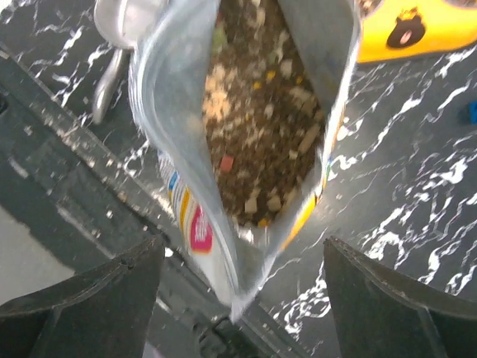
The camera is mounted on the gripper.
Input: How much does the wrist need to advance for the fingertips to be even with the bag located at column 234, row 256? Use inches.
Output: 0.4
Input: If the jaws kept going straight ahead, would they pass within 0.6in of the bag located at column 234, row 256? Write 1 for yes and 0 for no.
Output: 0
